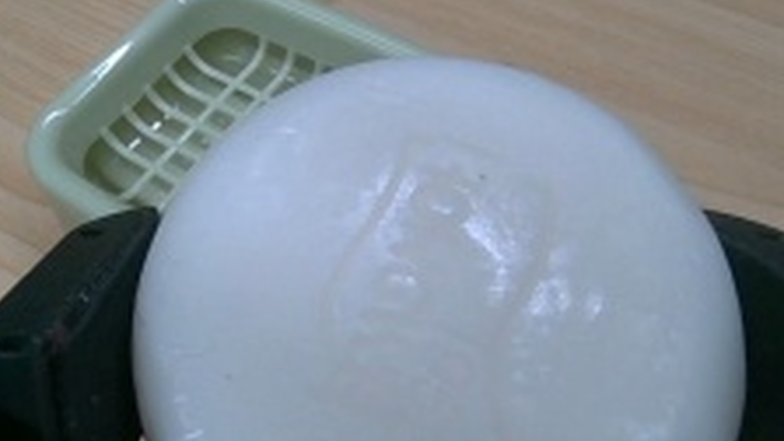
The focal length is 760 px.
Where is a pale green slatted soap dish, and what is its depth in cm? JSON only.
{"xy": [236, 40], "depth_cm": 22.3}
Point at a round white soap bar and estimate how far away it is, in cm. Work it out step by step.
Position in the image: (442, 341)
Opposite edges: (134, 353), (740, 353)
Apparent span = 740 - 134 = 606 px
Actual span ≈ 6.1 cm
Distance from the camera = focal length * actual span / apparent span = 760 * 6.1 / 606 = 7.7 cm
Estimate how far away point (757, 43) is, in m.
0.23
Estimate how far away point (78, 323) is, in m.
0.07
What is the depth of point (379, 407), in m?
0.07
